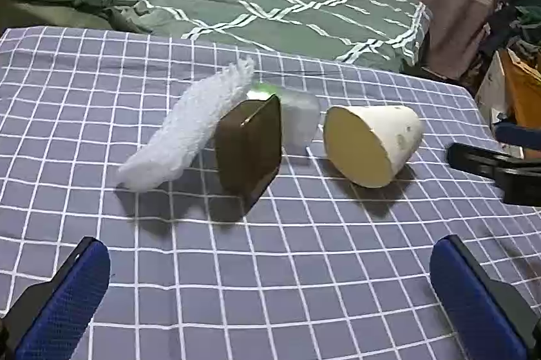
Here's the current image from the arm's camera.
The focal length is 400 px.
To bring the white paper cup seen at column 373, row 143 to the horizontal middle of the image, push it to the left.
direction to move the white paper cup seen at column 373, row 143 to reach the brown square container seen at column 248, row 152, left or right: left
